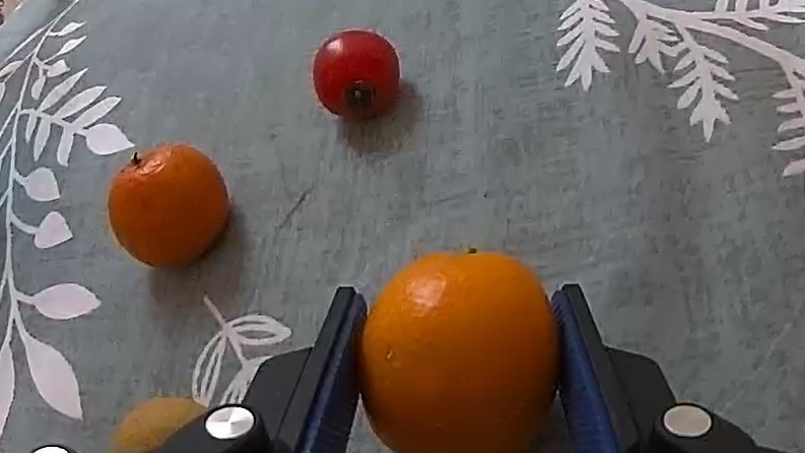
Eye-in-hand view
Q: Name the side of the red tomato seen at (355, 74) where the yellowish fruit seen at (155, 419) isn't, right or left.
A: right
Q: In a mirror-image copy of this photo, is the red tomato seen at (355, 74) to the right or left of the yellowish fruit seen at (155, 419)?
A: left
